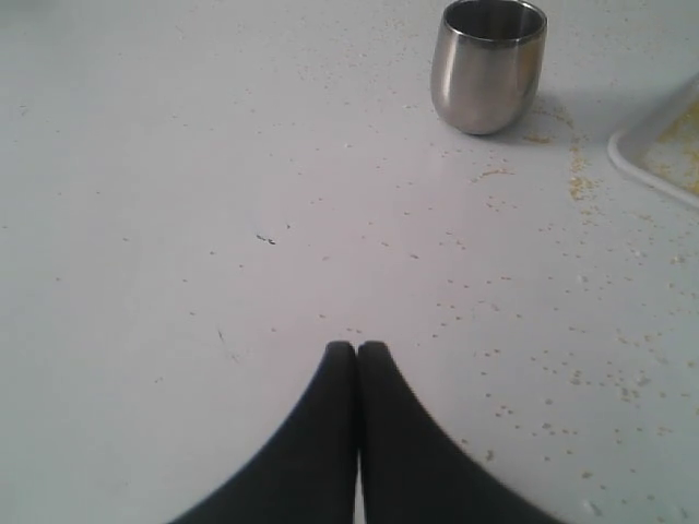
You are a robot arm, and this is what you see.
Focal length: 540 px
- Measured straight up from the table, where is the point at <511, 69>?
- ~58 mm
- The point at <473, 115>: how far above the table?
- ~24 mm
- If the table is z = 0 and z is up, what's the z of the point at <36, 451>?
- ~0 mm
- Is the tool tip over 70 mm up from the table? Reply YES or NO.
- YES
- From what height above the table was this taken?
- ~232 mm
